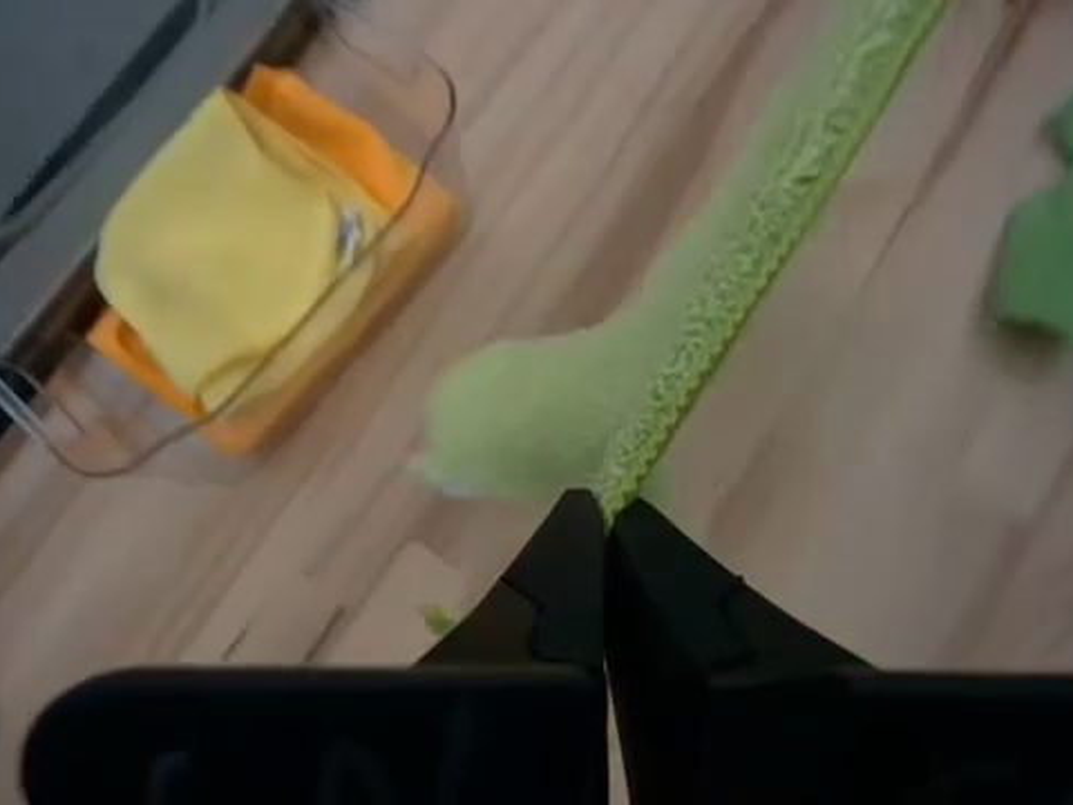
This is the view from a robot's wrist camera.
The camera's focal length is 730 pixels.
Give your best guess for how wide the yellow cloth is. Answer in centimeters. -> 13.7 cm.
Quick one: depth of the yellow cloth in centimeters? -> 39.7 cm.
